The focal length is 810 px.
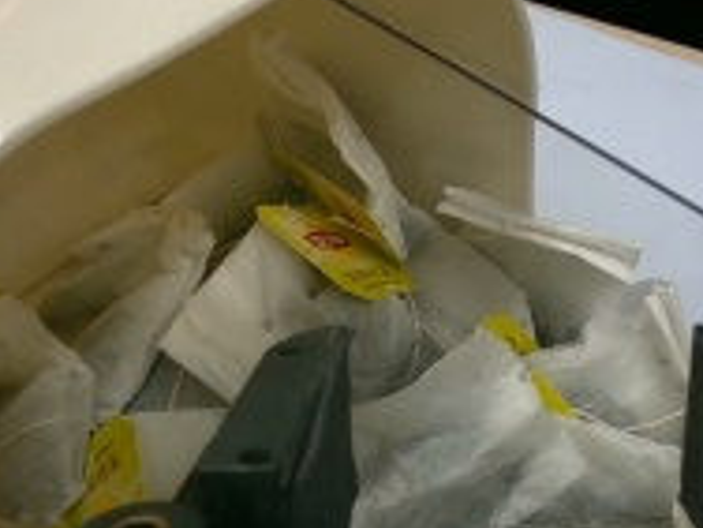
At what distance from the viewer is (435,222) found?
167mm

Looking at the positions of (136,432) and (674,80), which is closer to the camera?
(136,432)

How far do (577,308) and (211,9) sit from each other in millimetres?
87

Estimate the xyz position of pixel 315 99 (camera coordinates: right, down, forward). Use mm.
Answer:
(-6, -32, 163)

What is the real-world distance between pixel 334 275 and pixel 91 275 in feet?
0.155

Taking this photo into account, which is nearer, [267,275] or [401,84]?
[267,275]

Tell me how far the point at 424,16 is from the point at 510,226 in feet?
0.141

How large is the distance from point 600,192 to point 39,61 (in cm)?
33.0

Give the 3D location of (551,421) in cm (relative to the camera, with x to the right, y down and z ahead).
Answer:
(3.2, 2.5, 12.7)

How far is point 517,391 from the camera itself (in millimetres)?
129

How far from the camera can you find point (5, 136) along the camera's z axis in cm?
8.9

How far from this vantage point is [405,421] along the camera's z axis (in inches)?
5.05

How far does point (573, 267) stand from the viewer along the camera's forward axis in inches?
5.83

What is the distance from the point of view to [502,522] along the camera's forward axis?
12.2 cm

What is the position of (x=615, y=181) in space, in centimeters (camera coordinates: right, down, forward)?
(13.0, -4.1, 39.2)

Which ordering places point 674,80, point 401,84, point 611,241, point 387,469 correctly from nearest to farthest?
1. point 387,469
2. point 611,241
3. point 401,84
4. point 674,80

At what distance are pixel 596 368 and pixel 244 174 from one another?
8.6cm

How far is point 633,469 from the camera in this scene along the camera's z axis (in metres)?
0.125

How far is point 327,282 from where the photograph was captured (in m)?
0.152

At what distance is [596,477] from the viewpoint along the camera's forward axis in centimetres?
12.6

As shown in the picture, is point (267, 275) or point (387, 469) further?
point (267, 275)

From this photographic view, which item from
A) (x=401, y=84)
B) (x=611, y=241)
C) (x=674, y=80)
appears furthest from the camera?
(x=674, y=80)

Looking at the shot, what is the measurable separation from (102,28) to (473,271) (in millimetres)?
84
